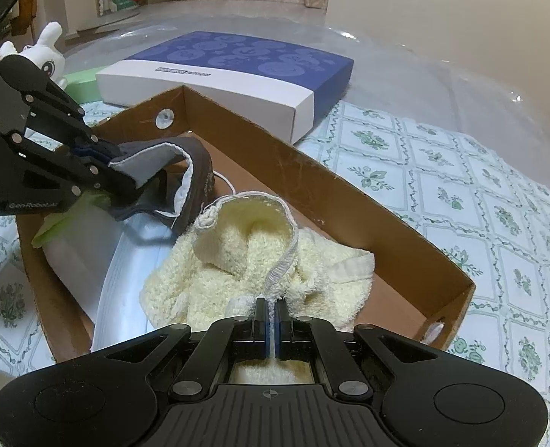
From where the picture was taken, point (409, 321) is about 19.3 centimetres away.
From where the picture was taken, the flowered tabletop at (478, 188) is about 30.1 centimetres away.
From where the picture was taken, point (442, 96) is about 51.6 centimetres away.
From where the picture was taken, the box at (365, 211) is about 19.3 centimetres away.
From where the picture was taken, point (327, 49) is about 60.6 centimetres away.
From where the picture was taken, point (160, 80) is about 31.5 centimetres away.
